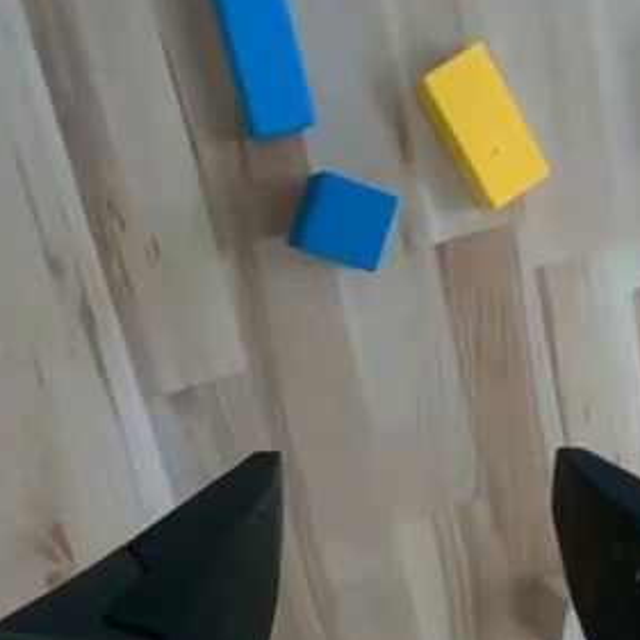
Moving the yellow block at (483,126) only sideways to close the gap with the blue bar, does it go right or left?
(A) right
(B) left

(B)

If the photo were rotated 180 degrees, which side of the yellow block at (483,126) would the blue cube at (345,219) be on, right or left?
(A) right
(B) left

(A)

